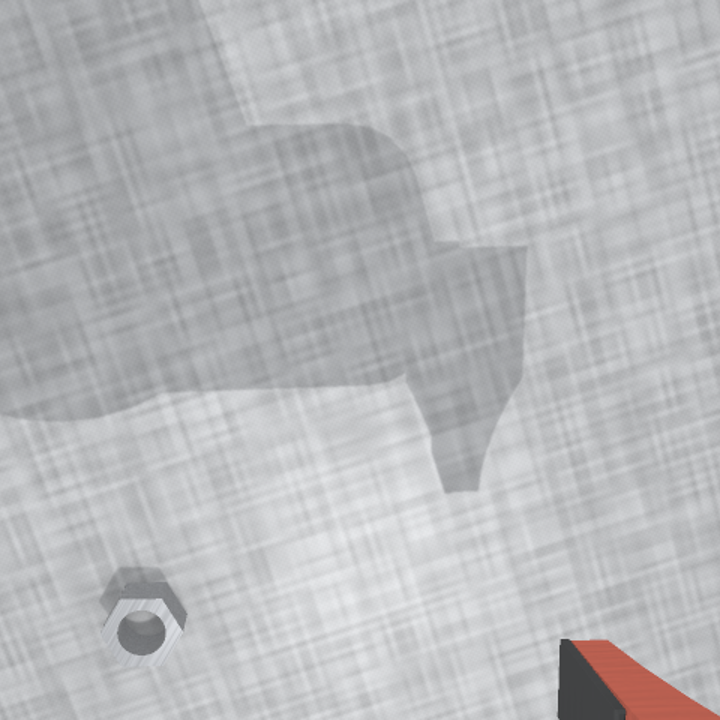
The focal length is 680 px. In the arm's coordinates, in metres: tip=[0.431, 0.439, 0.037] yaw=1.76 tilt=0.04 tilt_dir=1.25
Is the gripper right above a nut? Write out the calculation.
Nut: pixel (141, 644)
Going straight down, the gripper lands at: (240, 563)
Offset right in the picture ≈ -0.023 m
Offset up in the picture ≈ -0.017 m
Picture right, in the arm's axes = (cos(yaw), sin(yaw)) = (cos(1.76), sin(1.76)) = (-0.188, 0.982)
Picture up, in the arm's axes = (-sin(yaw), cos(yaw)) = (-0.982, -0.188)
Move = offset right · picture right + offset up · picture up = -0.023 · (-0.188, 0.982) + (-0.017) · (-0.982, -0.188) = (0.021, -0.019) m
New position = tip + move = (0.431, 0.439) + (0.021, -0.019) = (0.452, 0.420) m
Distance to move = √(0.021² + (-0.019)²) = 0.028 m
Lined up (within 0.02 m)? 0.028 ≥ 0.02, so no
